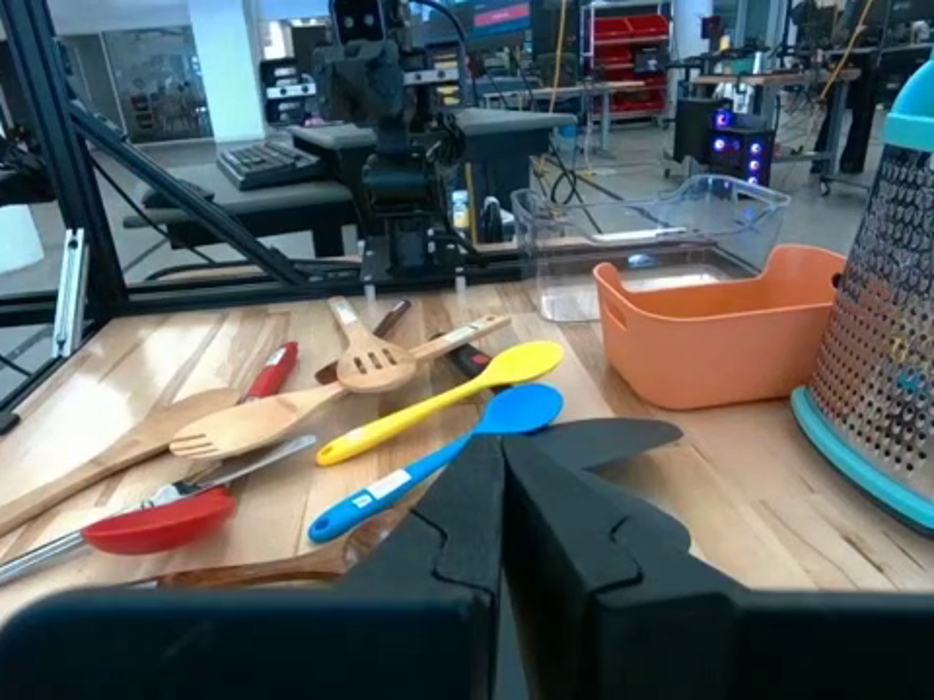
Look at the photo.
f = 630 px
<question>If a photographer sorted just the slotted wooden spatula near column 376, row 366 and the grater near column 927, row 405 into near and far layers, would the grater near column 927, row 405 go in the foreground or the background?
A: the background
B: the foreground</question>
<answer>B</answer>
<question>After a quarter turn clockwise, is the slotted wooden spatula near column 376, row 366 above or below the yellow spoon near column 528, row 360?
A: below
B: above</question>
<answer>B</answer>
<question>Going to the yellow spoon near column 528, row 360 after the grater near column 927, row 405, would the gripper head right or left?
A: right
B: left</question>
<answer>B</answer>
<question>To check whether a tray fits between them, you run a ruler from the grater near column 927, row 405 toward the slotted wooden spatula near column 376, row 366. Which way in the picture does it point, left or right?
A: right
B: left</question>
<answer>B</answer>
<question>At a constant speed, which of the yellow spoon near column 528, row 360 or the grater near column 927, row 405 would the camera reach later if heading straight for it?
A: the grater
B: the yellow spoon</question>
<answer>B</answer>
